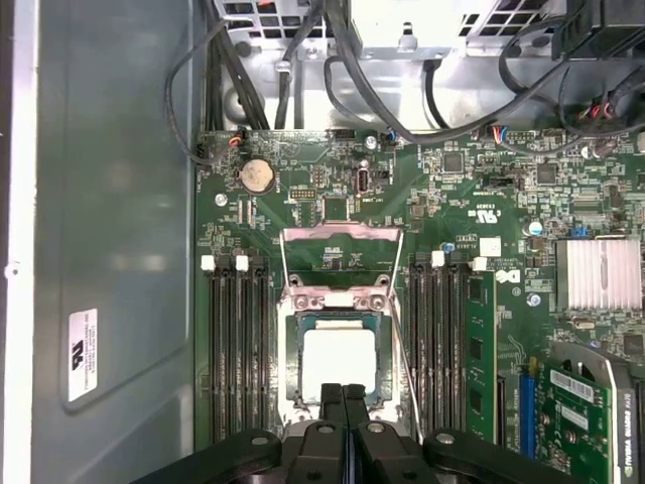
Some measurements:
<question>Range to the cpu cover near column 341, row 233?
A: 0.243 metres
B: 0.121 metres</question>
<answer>A</answer>
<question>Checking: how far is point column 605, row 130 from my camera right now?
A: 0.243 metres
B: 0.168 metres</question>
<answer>A</answer>
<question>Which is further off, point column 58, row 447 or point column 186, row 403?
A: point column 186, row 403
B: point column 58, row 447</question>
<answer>A</answer>
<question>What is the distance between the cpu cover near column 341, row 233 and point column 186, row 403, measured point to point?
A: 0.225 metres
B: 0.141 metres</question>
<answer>B</answer>
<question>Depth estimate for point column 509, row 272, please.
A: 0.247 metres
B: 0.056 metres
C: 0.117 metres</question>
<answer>A</answer>
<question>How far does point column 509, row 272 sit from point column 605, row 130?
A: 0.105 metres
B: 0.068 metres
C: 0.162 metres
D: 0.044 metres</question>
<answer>A</answer>
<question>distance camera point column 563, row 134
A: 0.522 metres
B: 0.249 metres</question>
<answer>B</answer>
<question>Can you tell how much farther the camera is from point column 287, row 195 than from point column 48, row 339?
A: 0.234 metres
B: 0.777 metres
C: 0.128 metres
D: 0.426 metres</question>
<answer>C</answer>
